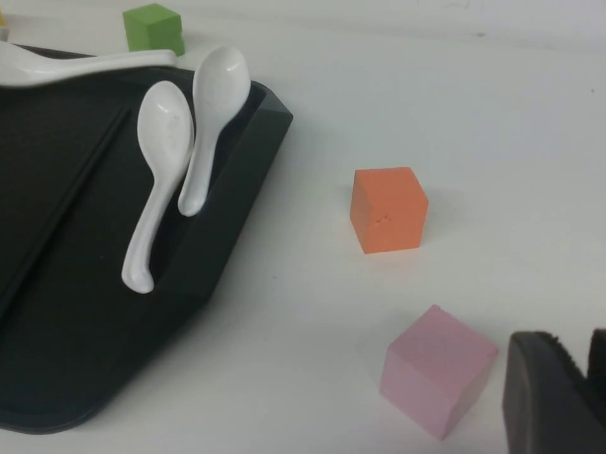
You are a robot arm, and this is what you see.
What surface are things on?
A white tabletop

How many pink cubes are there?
Just one

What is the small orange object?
It is an orange block.

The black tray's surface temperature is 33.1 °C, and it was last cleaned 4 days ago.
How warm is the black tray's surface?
The black tray's surface is 33.1 °C.

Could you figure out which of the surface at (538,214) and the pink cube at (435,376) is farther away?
The surface at (538,214).

